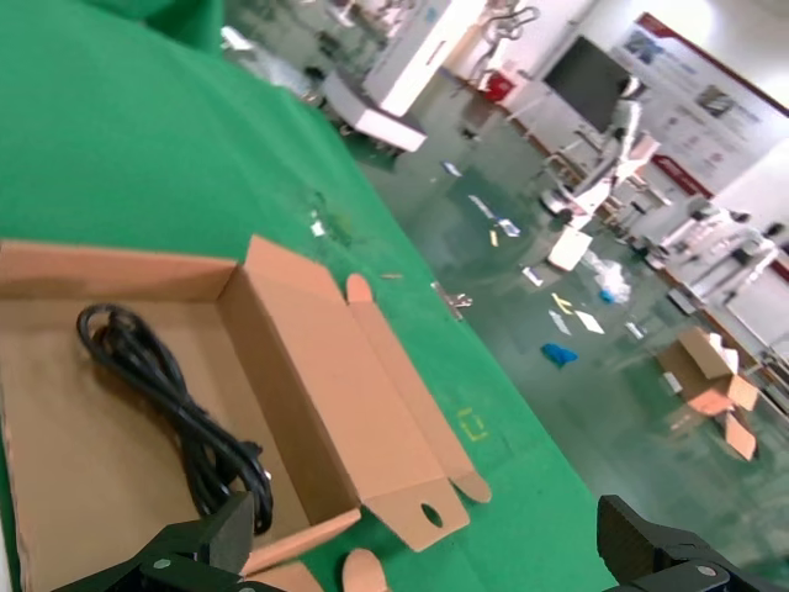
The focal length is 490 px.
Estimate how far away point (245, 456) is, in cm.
31.6
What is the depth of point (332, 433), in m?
0.367
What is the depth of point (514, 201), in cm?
490.1
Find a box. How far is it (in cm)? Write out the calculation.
Pixel: (699, 366)
Edges: (683, 398), (729, 361)
Size in pixels = sqrt((729 - 683)^2 + (398 - 361)^2) = 59 px
True size ≈ 43.8 cm
Depth = focal length * true size / size in pixels = 490 * 43.8 / 59 = 363.8 cm
